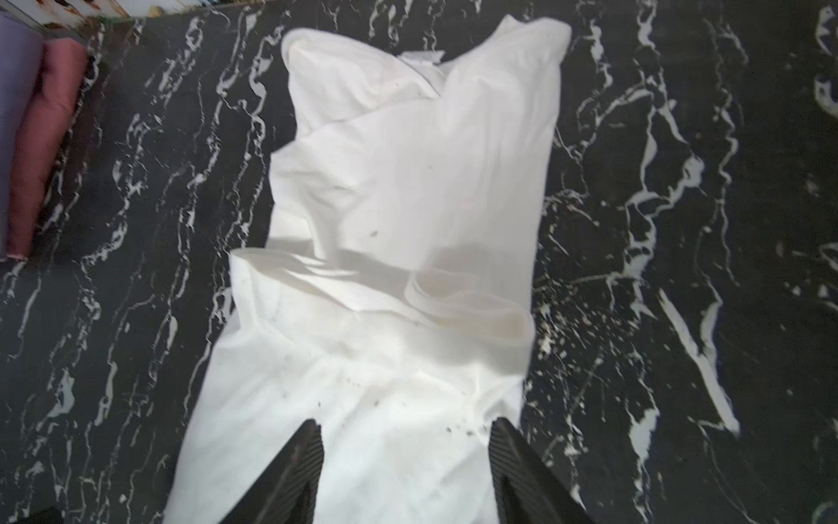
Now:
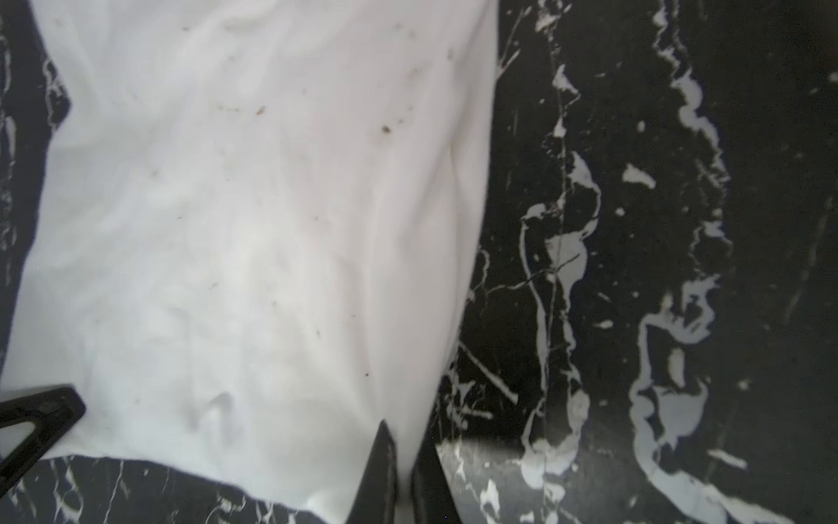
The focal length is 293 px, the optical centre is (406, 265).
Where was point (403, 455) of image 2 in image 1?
moved
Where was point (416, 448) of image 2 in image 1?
moved
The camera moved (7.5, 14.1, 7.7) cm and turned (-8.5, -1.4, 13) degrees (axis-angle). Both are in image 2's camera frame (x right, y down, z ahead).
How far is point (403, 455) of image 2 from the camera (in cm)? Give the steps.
Same point in image 1: it moved, so can't triangulate
Estimated depth: about 8.3 cm
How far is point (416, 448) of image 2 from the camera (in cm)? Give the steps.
Same point in image 1: it moved, so can't triangulate
Estimated depth: about 8.4 cm
